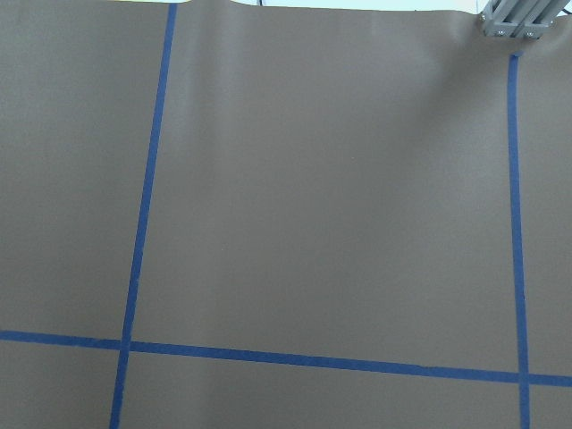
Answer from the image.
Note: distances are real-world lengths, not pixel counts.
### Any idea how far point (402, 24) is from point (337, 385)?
40.8 cm

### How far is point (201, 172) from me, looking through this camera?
46.0 cm or so.

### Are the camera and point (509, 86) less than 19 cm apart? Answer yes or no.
No

